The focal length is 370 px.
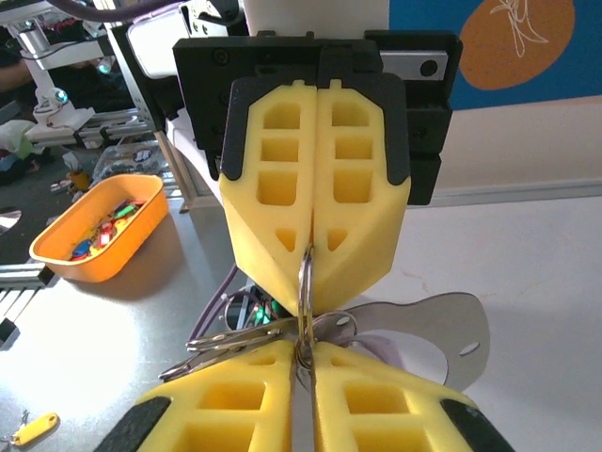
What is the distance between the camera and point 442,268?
0.55 m

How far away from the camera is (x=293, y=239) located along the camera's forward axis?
0.09 meters

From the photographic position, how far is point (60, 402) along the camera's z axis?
0.48 meters

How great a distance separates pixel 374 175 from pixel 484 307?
473mm

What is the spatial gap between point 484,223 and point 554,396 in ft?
0.93

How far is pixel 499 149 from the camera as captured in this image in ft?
2.26

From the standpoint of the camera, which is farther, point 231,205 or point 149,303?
point 149,303

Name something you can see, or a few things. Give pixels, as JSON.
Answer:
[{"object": "keyring", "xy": [304, 293]}]

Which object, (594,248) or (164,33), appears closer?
(164,33)

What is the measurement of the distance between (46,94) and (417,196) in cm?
125.0

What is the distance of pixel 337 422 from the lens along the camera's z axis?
0.190ft

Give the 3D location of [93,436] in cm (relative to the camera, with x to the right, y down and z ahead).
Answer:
(-24.8, 25.4, 44.2)

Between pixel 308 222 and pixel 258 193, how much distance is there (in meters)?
0.02

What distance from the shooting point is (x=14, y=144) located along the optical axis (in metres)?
2.74

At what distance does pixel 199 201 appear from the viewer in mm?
770

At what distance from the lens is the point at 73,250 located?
2.283 ft

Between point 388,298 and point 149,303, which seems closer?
point 388,298

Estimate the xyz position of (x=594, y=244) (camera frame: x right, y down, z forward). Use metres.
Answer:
(0.436, 0.027, 0.541)
